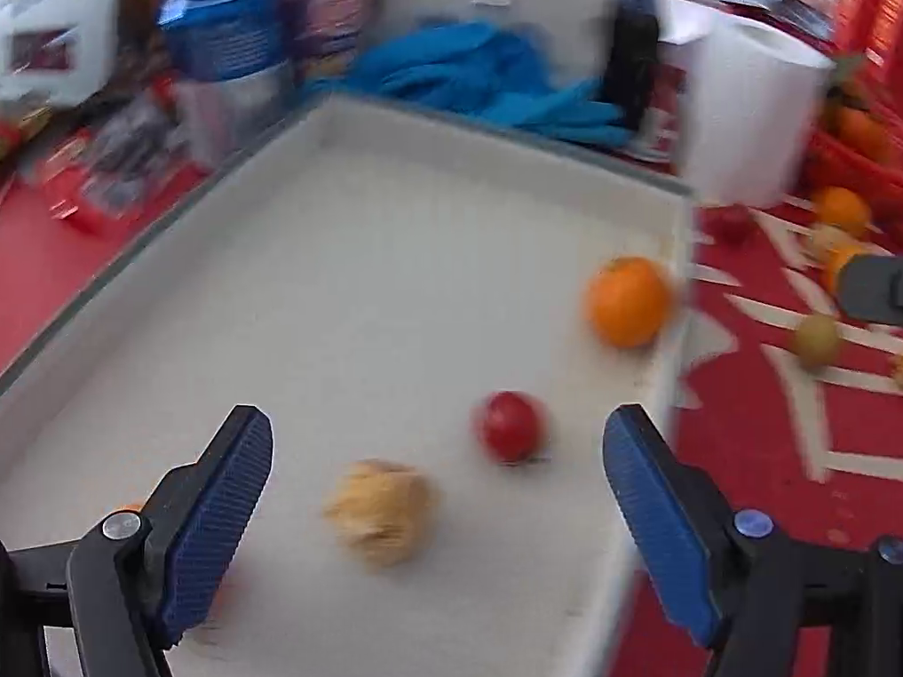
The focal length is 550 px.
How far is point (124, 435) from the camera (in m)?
0.173
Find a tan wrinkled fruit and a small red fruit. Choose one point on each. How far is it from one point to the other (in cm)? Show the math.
Tan wrinkled fruit: pixel (377, 509), depth ≈ 13.7 cm
Small red fruit: pixel (509, 425), depth ≈ 16.5 cm
Difference across the image ≈ 4.2 cm
Depth difference = 16.5 - 13.7 = 2.8 cm
Straight-line distance = sqrt(difference across the image^2 + depth difference^2) = sqrt(4.2^2 + 2.8^2) = 5.0 cm
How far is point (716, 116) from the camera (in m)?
0.275
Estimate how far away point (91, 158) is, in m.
0.271
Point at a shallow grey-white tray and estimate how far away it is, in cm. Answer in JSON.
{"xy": [360, 244], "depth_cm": 25.3}
